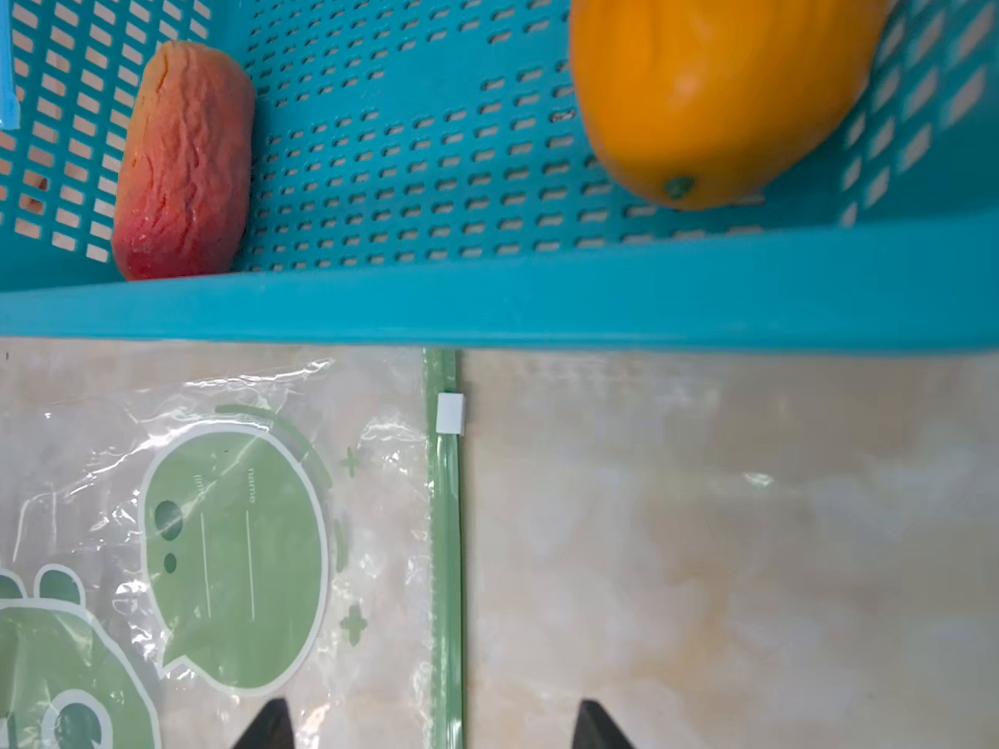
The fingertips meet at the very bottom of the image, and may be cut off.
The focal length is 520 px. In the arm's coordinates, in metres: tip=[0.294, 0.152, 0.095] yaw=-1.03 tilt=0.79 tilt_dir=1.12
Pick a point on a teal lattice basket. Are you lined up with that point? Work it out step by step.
Teal lattice basket: at (990, 216)
Going straight down, the gripper lands at: (566, 654)
Error right in the picture: about 0.074 m
Error up in the picture: about 0.063 m
Picture right, in the arm's axes = (cos(yaw), sin(yaw)) = (cos(-1.03), sin(-1.03)) = (0.515, -0.857)
Picture up, in the arm's axes = (-sin(yaw), cos(yaw)) = (0.857, 0.515)
Move = error right * picture right + error up * picture up = 0.074 * (0.515, -0.857) + 0.063 * (0.857, 0.515) = (0.092, -0.031) m
New position = tip + move = (0.294, 0.152) + (0.092, -0.031) = (0.386, 0.121) m
Length of the move = sqrt(0.092^2 + (-0.031)^2) = 0.097 m
Lined up (within 0.02 m)? 0.097 >= 0.02, so no
